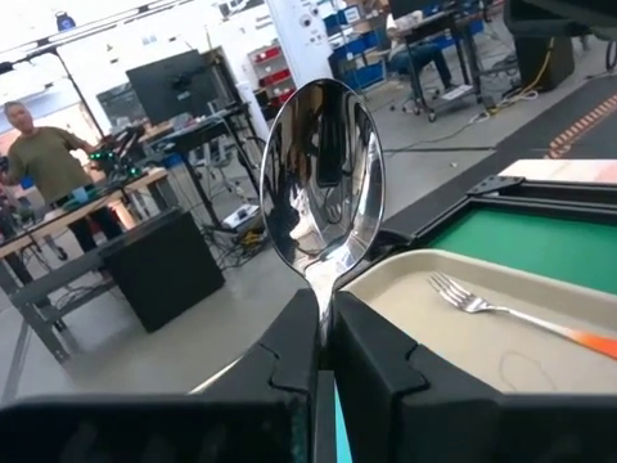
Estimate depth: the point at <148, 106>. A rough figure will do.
It's 3.2 m away.

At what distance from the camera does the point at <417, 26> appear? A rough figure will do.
Approximately 4.5 m.

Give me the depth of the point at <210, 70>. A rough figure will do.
Approximately 3.5 m.

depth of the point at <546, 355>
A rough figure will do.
0.4 m, roughly.

